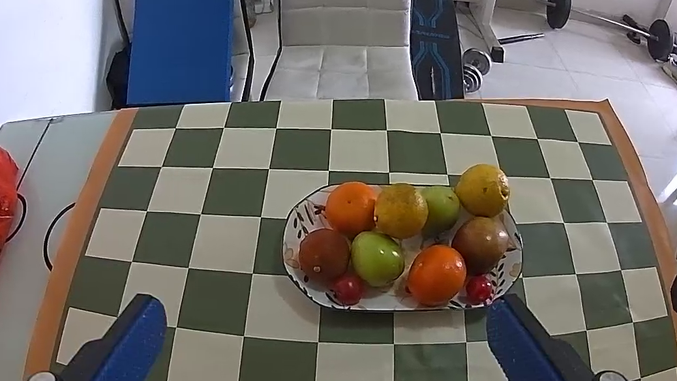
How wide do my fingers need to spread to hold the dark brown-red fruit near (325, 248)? around 5.1 centimeters
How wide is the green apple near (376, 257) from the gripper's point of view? around 5.3 centimeters
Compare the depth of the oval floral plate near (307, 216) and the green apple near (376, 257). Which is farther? the oval floral plate
